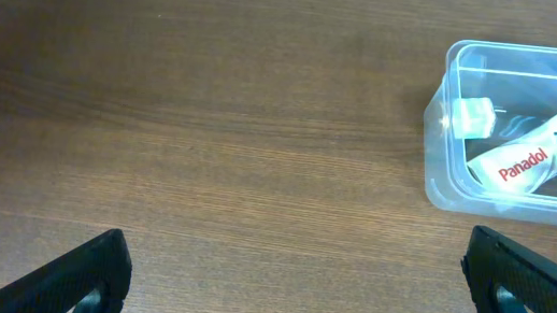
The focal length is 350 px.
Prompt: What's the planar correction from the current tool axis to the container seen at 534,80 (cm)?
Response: 21 cm right, then 3 cm down

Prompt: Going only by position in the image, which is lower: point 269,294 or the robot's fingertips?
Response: point 269,294

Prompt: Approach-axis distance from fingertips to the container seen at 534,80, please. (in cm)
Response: ~23 cm

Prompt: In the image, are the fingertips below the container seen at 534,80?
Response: yes

